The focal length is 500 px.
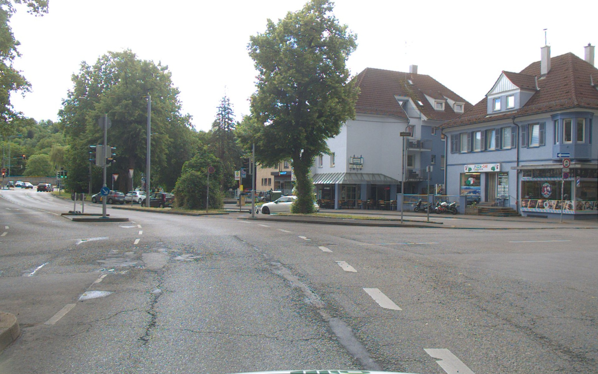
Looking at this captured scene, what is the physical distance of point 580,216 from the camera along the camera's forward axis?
34.0 m

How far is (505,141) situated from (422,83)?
18375 millimetres

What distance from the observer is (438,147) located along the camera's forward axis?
52.5 metres

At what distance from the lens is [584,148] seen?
111 feet

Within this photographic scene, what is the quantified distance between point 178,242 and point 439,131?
4220cm

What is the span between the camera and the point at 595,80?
123 ft

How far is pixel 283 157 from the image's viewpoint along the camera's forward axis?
29299 mm

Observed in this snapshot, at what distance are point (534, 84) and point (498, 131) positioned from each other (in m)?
4.58

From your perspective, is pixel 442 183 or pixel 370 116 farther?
pixel 442 183

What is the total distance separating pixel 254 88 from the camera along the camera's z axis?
2714 cm

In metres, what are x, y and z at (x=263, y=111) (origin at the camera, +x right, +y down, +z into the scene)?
(-2.17, -3.72, 27.23)

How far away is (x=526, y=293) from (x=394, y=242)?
767 centimetres

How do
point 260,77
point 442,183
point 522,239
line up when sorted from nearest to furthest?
point 522,239 → point 260,77 → point 442,183

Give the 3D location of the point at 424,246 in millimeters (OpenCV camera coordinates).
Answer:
(3546, 1749, 14739)

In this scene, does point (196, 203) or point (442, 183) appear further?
point (442, 183)

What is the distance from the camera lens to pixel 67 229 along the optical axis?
62.0 ft

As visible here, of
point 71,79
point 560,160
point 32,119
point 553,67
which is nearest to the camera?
point 560,160

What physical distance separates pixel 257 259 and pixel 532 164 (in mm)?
31647

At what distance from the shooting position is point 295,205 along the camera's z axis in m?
30.4

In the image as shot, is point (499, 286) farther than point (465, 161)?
No

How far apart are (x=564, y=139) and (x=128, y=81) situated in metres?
51.6

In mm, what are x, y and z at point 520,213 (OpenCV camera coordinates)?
(16315, 2072, 37844)

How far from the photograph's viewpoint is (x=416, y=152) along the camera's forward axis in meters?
51.4
